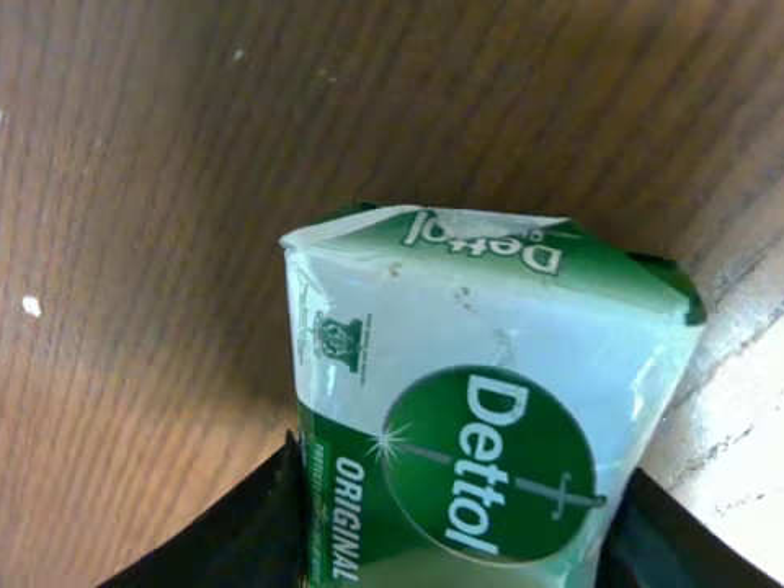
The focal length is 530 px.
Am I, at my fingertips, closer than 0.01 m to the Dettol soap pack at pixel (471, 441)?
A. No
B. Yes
A.
